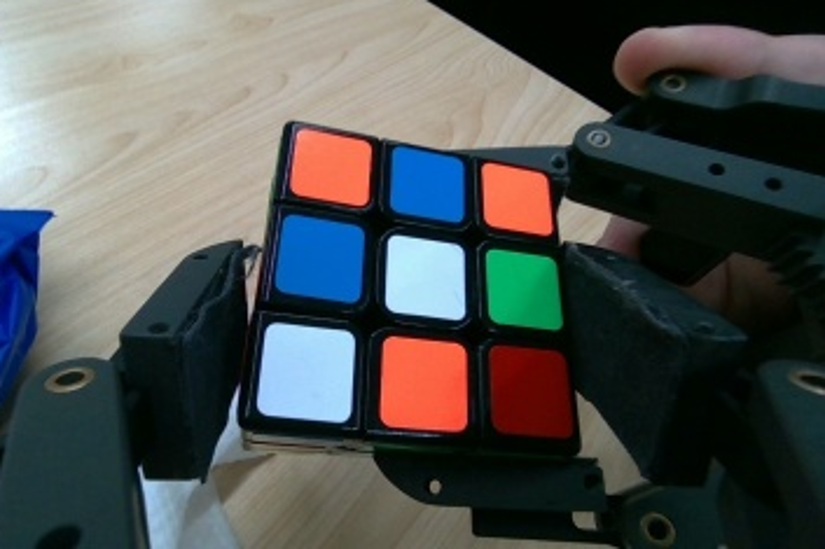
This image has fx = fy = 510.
Q1. Quick check: the cube near (417, 297) wider than 10 centimeters?
A1. no

